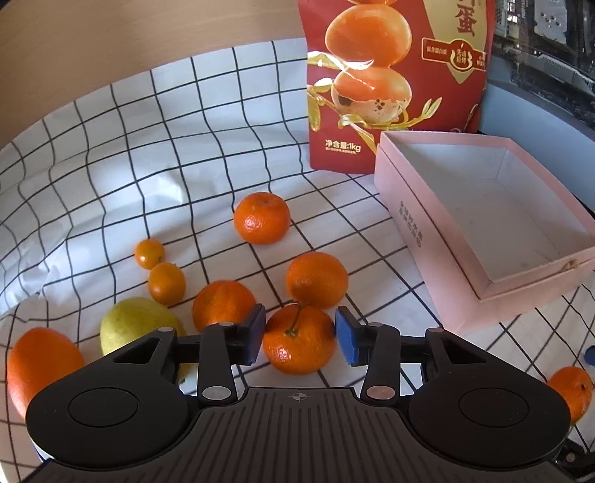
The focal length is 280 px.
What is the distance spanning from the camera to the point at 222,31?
0.233m

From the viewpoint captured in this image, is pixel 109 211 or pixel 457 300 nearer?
pixel 457 300

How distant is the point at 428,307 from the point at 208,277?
0.184 meters

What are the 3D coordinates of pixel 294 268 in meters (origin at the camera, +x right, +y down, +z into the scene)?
(-0.002, 0.015, 0.186)

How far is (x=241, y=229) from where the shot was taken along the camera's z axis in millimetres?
236

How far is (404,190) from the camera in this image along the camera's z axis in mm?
228

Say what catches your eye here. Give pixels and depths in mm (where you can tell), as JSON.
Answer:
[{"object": "pear", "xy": [138, 325], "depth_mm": 138}, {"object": "red snack bag", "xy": [394, 81], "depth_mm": 242}, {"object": "mandarin", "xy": [299, 342], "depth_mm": 142}, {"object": "large orange", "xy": [39, 362]}]

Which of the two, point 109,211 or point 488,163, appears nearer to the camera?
point 109,211

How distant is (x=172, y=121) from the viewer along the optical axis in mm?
273

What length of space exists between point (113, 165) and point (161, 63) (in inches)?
4.84

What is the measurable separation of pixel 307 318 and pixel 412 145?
0.741 feet

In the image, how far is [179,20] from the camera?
204 mm

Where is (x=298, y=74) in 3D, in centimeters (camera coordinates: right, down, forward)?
(0.1, -21.0, 29.7)

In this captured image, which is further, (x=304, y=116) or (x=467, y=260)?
(x=304, y=116)

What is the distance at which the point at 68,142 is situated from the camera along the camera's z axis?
222mm

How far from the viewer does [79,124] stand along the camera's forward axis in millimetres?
220

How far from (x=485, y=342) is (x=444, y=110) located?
0.255m

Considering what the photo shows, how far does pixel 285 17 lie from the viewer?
0.808 ft
